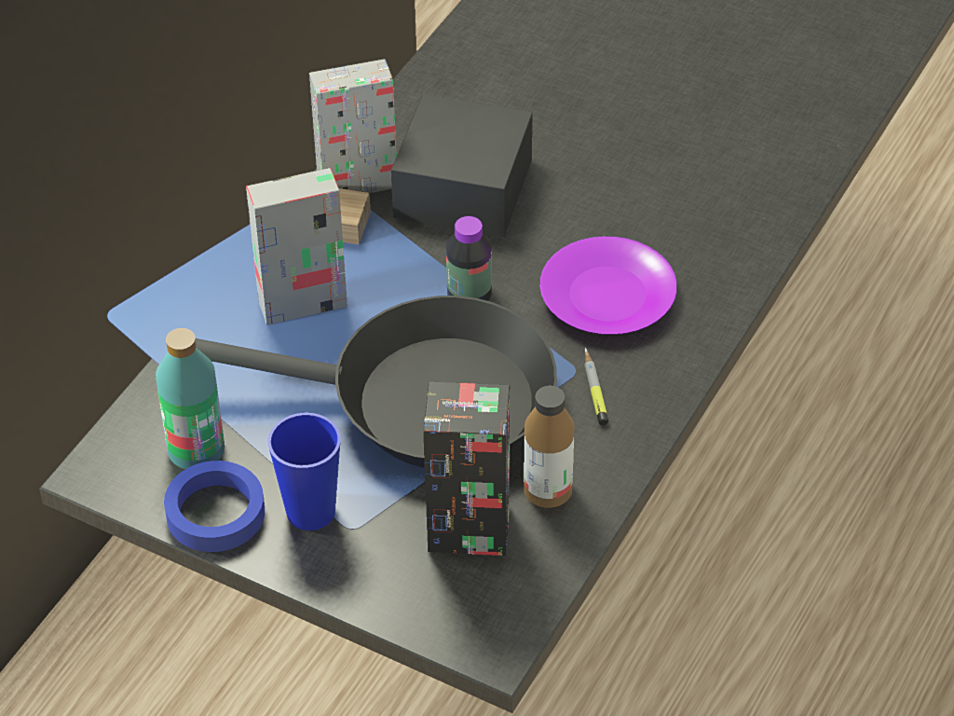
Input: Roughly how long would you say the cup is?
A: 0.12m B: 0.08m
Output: A: 0.12m
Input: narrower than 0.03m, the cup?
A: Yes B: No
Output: B: No
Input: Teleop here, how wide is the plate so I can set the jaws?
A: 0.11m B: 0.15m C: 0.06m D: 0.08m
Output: B: 0.15m
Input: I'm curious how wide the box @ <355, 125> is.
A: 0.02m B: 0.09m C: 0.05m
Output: B: 0.09m
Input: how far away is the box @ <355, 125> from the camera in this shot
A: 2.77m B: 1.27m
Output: A: 2.77m
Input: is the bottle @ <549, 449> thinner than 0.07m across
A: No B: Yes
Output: B: Yes
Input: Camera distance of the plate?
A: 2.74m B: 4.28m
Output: A: 2.74m
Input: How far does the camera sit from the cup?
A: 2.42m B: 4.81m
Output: A: 2.42m
